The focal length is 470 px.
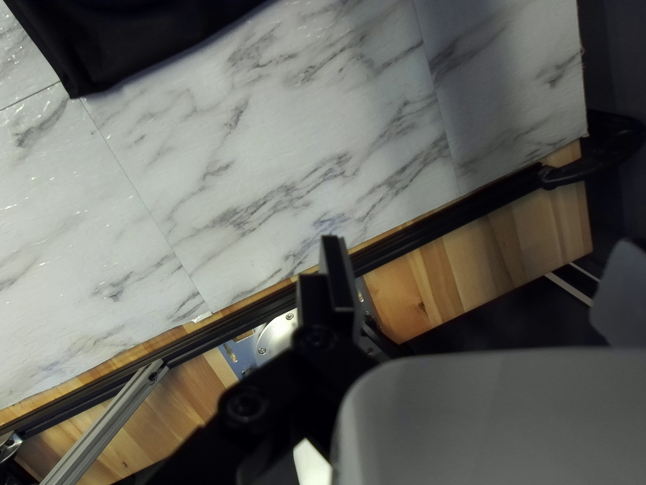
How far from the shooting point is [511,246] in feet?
1.979

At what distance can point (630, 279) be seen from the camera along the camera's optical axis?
14.5 cm

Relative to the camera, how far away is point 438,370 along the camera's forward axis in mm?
80

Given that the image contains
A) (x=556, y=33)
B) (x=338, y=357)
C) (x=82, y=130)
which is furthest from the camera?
(x=556, y=33)

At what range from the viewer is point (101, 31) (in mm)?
373

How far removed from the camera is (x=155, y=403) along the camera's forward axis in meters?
0.563

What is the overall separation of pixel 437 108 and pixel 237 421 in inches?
17.85

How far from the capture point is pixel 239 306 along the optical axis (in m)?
0.532

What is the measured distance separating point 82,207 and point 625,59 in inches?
22.95

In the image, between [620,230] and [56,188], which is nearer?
[56,188]

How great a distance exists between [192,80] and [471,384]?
401 mm

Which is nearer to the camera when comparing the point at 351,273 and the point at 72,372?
the point at 351,273

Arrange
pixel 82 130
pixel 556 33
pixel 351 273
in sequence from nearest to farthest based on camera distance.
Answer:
1. pixel 351 273
2. pixel 82 130
3. pixel 556 33

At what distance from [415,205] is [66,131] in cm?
35.9

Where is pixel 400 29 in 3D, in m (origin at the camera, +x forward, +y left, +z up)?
(0.447, -0.071, 0.196)

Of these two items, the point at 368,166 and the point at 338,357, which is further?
the point at 368,166

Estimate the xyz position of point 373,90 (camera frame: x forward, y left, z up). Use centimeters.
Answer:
(46.4, -4.8, 14.6)

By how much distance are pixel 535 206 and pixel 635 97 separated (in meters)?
0.150

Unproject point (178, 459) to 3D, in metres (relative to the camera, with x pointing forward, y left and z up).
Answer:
(0.085, 0.027, -0.040)

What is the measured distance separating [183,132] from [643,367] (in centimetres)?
41.1

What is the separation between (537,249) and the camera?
0.617 m

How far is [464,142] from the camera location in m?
0.516

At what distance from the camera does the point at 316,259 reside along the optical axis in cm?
52.8
